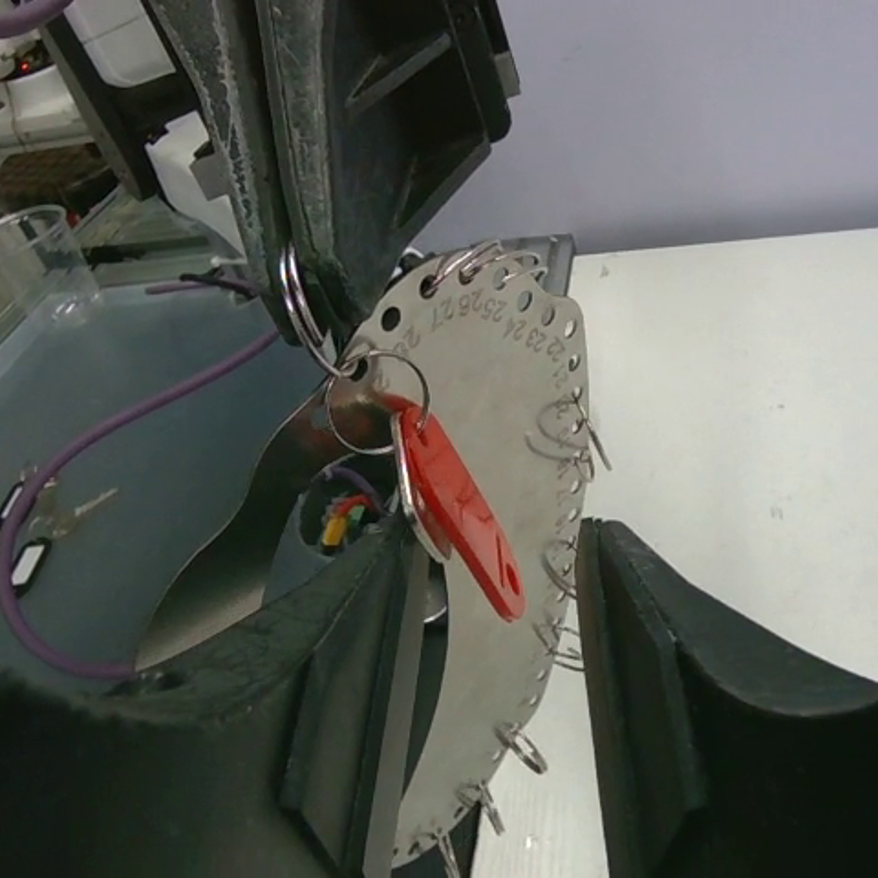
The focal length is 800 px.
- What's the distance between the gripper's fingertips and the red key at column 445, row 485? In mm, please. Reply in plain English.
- Distance from the claw tips to the red key at column 445, row 485 is estimated at 20mm.
